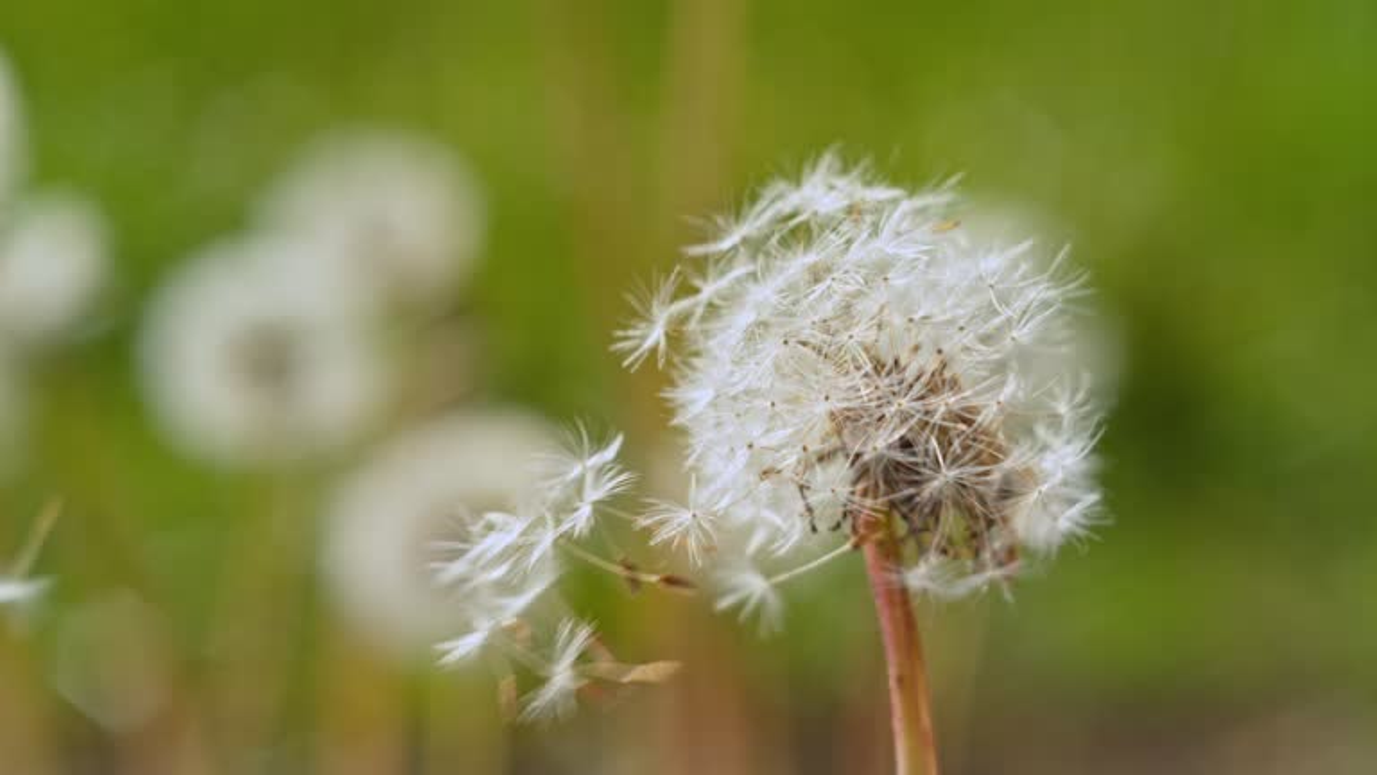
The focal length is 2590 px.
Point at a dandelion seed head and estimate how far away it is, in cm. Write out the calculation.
Position in the image: (879, 381)
Edge pixels: (664, 287), (1094, 478)
Span in pixels = sqrt((1094 - 664)^2 + (478 - 287)^2) = 471 px
True span ≈ 4.2 cm
Distance from the camera = focal length * true span / span in pixels = 2590 * 4.2 / 471 = 23.1 cm
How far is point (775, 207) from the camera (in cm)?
25.0
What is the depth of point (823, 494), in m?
0.22
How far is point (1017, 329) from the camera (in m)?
0.23
